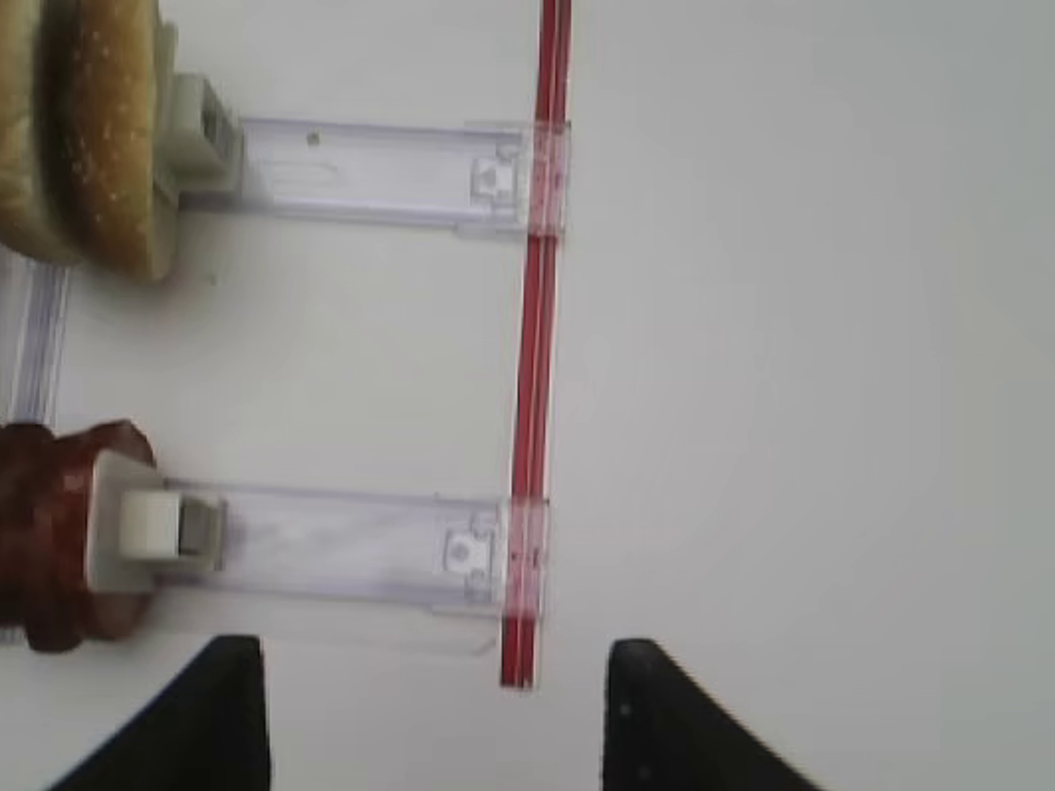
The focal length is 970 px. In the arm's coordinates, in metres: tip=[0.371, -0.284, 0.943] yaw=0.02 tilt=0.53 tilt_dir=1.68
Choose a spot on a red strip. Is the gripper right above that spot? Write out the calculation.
Red strip: at (522, 643)
Spot straight below the gripper: (463, 641)
Offset right in the image ≈ 0.018 m
Offset up in the image ≈ 0.000 m
Image right, in the arm's axes = (cos(yaw), sin(yaw)) = (cos(0.02), sin(0.02)) = (1.000, 0.020)
Image up, in the arm's axes = (-sin(yaw), cos(yaw)) = (-0.020, 1.000)
Move = offset right × image right + offset up × image up = 0.018 × (1.000, 0.020) + 0.000 × (-0.020, 1.000) = (0.018, 0.000) m
New position = tip + move = (0.371, -0.284) + (0.018, 0.000) = (0.389, -0.284) m
Distance to move = √(0.018² + 0.000²) = 0.018 m
Lined up (within 0.02 m)? 0.018 < 0.02, so yes
